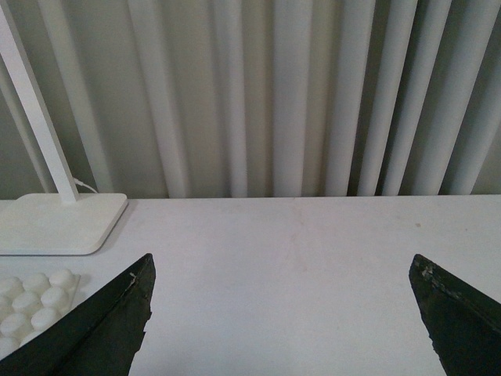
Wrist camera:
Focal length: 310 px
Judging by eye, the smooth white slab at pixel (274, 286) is 408 millimetres from the camera.
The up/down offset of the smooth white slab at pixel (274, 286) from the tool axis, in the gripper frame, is 242 millimetres down.
